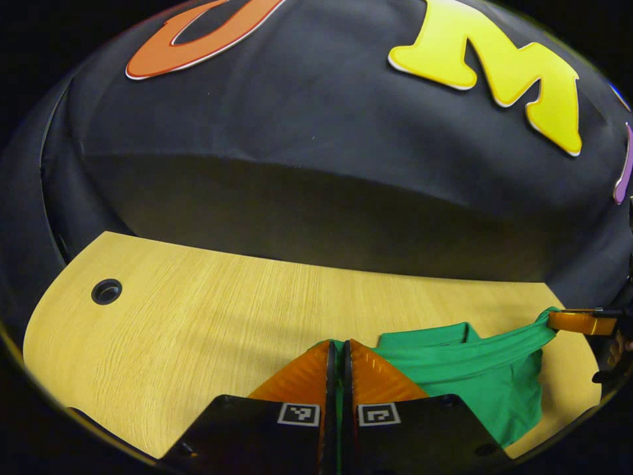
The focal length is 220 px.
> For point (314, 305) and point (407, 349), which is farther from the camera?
point (314, 305)
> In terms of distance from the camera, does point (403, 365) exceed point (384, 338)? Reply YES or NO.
NO
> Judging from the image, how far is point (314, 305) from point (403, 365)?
13.4 cm
